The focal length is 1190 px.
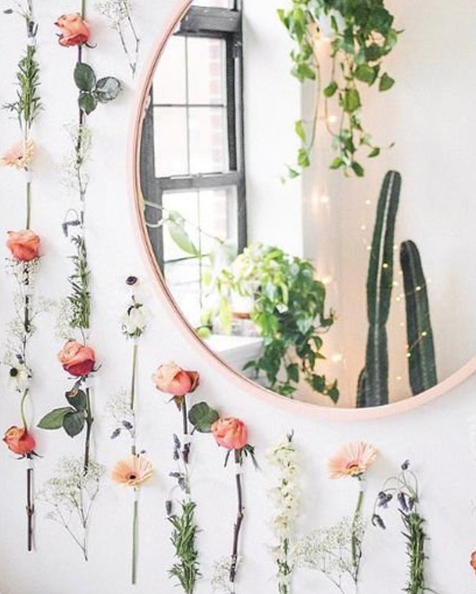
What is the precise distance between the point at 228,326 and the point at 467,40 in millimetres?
725

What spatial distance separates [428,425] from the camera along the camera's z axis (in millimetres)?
2211

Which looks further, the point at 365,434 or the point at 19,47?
the point at 19,47

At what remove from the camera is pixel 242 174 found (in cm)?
235

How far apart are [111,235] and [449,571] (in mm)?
1006

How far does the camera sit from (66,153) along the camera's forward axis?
2.66m

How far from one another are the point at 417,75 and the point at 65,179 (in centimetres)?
88

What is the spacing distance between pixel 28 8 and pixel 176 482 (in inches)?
43.9

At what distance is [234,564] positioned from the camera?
8.11 feet

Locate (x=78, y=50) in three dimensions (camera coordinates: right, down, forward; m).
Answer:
(-0.35, -0.54, 2.61)

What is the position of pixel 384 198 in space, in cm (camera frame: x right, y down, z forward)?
(27, -18, 220)

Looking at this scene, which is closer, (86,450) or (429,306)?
(429,306)

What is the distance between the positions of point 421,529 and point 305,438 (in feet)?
0.95

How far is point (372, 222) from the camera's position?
2.22 metres

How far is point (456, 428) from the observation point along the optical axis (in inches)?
85.9

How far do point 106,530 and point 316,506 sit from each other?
56 centimetres

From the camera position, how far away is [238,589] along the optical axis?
248 cm

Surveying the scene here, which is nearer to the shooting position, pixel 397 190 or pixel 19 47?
pixel 397 190

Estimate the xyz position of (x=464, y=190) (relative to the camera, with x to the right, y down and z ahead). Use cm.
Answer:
(40, -19, 212)

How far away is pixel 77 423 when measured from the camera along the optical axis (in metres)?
2.67

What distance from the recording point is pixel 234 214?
237 cm
